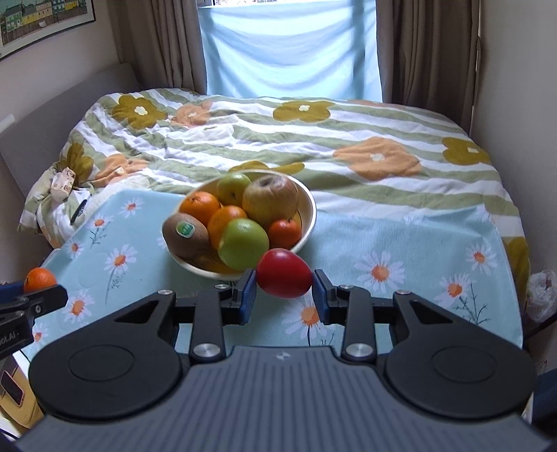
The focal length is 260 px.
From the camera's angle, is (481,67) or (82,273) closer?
(82,273)

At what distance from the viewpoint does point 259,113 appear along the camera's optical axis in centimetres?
113.1

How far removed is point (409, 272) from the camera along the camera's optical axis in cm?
28.2

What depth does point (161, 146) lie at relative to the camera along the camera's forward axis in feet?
3.467

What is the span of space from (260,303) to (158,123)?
122.0 centimetres

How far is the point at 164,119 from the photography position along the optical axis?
122.7 centimetres

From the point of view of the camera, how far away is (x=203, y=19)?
1.277 m

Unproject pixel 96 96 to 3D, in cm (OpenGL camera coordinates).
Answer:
(-111.2, 70.7, -114.7)

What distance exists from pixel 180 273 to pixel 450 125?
1.264 m

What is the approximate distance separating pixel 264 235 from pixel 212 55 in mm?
1677

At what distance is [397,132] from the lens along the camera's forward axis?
92.4 cm

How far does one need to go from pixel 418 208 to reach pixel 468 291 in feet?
1.310

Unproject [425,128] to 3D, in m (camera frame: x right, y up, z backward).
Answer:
(0.618, 0.365, -0.952)

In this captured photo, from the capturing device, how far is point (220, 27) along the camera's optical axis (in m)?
1.315

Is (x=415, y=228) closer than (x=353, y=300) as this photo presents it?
No

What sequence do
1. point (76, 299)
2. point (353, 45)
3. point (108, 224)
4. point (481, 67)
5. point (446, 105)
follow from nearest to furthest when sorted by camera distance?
point (76, 299) → point (108, 224) → point (481, 67) → point (446, 105) → point (353, 45)

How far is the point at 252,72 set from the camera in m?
1.494

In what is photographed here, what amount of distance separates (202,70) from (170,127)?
0.625m

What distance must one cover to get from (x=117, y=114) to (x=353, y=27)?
1387mm

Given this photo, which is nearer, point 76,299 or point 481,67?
point 76,299

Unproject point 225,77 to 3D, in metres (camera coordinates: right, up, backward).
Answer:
(-0.383, 0.925, -1.556)

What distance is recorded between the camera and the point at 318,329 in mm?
247

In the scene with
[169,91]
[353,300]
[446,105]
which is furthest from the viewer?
[169,91]
